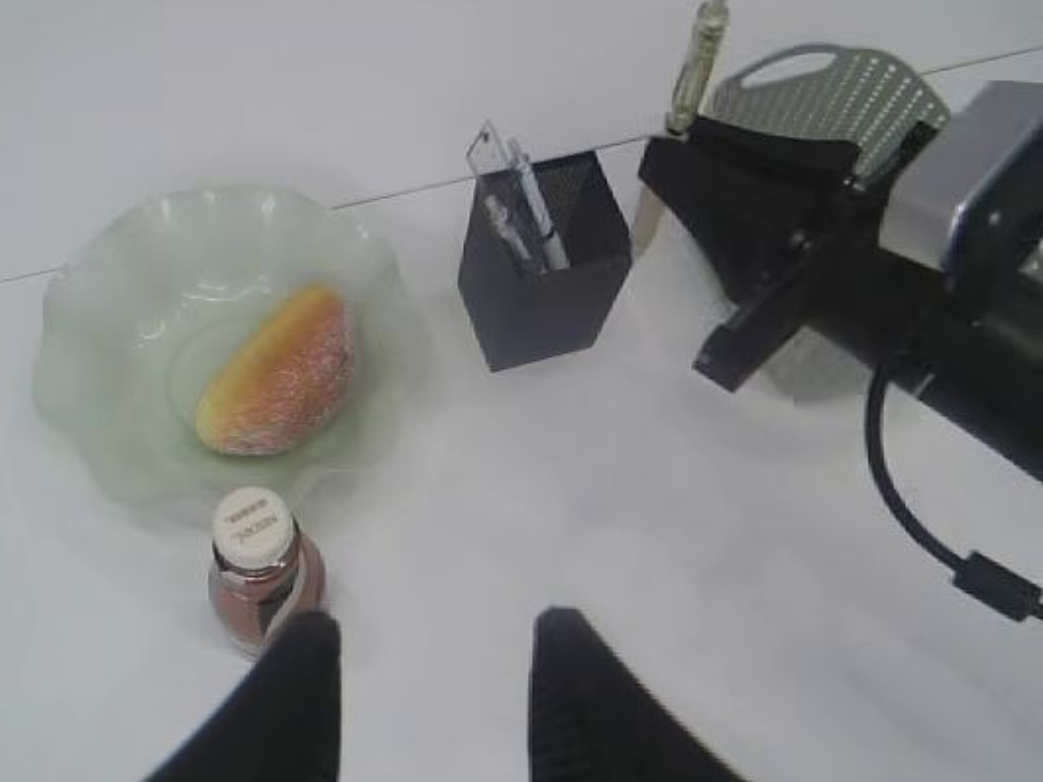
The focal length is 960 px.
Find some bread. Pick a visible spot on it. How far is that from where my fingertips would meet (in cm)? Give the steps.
Where the fingertips would meet: pixel (437, 680), depth ≈ 12.0 cm
Bread: pixel (283, 384), depth ≈ 53.3 cm
Ahead = object depth - fingertip depth = 53.3 - 12.0 = 41.3 cm
Right of the fingertips ≈ -7.7 cm
Down from the fingertips ≈ -5.5 cm
Total distance = √(ahead² + right² + down²) = √(41.3² + (-7.7)² + (-5.5)²) = 42.4 cm
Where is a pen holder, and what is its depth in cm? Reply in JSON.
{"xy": [527, 319], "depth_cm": 55.6}
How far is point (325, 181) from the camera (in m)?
0.665
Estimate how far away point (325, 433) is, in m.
0.573
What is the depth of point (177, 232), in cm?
59.6
